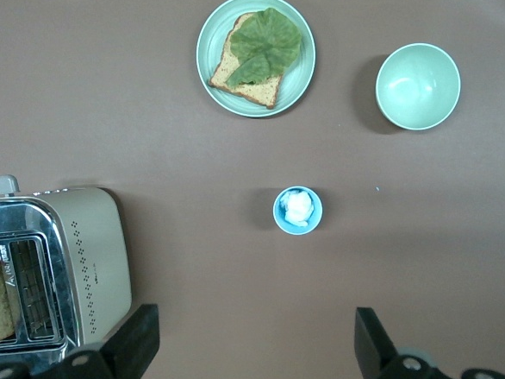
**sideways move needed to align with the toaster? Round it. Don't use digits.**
Left by eleven inches.

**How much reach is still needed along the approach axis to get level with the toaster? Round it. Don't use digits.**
Eleven inches.

